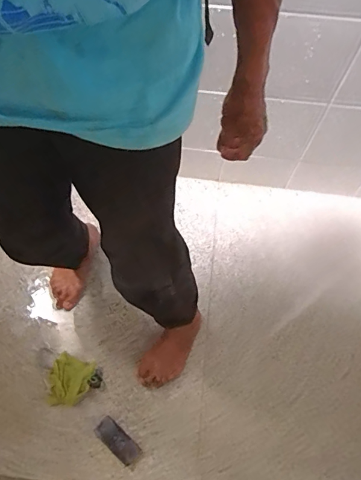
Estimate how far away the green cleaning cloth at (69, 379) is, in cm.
94.3
